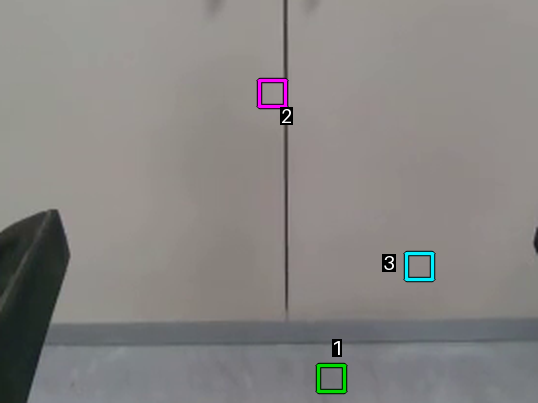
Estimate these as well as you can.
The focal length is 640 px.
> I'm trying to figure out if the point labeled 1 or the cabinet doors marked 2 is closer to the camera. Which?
the cabinet doors marked 2
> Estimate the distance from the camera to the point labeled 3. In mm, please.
777 millimetres
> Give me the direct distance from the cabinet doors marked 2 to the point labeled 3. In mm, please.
306 millimetres
